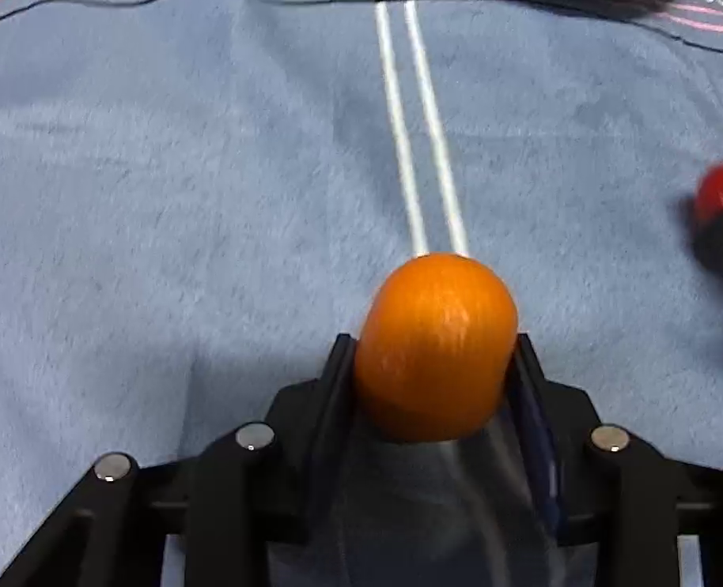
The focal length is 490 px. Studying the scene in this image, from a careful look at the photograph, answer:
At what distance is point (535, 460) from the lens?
0.083 meters

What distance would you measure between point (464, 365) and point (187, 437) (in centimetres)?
7.6

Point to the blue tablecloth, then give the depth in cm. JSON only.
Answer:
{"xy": [154, 132], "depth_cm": 15.8}

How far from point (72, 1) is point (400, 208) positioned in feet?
0.670

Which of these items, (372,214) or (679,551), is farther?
(372,214)

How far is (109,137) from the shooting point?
0.156m

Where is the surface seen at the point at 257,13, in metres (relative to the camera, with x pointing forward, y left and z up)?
(0.181, 0.049, 0.117)

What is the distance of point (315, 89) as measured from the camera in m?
0.168

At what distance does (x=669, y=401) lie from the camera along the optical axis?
126 mm

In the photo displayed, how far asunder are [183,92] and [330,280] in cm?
9.5

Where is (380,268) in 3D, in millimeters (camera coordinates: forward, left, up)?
(142, -5, 7)

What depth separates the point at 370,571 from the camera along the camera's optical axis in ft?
0.359

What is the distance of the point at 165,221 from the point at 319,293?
56 mm

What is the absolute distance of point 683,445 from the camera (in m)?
0.120

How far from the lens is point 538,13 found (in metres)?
0.194

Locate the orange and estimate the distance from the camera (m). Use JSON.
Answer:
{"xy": [435, 347], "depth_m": 0.097}

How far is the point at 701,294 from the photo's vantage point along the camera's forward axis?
14.2 cm

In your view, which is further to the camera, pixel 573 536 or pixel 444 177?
pixel 444 177

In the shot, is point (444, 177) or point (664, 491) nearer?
point (664, 491)
